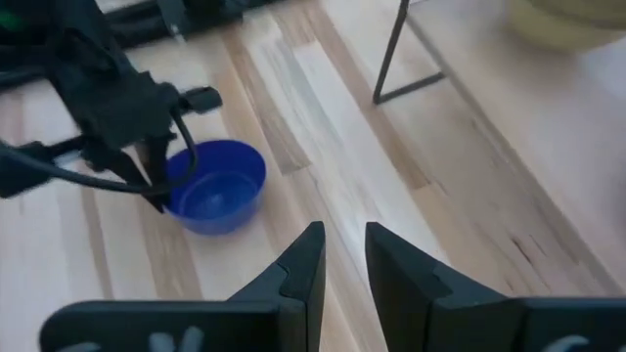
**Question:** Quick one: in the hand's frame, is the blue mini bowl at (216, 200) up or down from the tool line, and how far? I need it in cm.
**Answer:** down by 10.0

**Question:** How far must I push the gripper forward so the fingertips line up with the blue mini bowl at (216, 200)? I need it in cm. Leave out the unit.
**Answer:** 24.2

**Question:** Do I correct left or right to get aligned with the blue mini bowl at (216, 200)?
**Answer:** left

